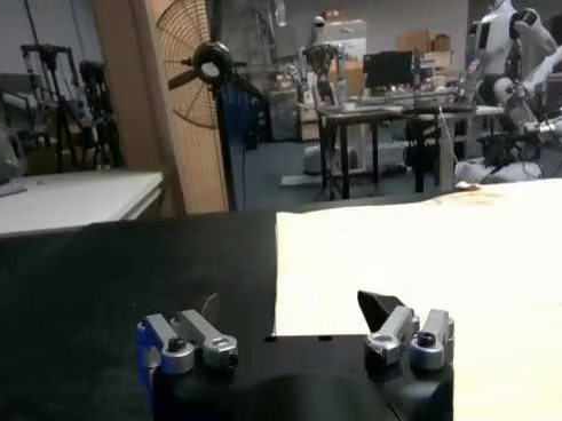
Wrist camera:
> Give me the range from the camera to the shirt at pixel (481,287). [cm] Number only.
38.2
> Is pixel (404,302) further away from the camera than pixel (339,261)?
no
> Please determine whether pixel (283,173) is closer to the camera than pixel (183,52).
no
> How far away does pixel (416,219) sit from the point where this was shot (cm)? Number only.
56.1
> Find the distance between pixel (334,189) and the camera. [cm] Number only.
348.3
